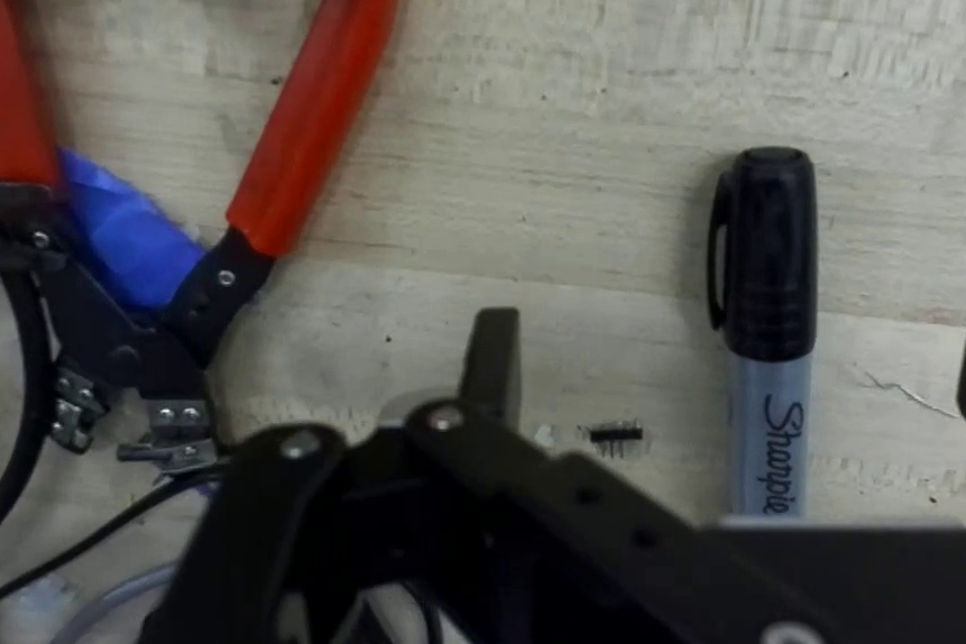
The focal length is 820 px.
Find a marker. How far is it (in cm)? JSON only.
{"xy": [766, 273], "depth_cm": 19.4}
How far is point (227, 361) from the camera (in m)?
0.23
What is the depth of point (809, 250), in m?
0.20
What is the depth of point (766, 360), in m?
0.20
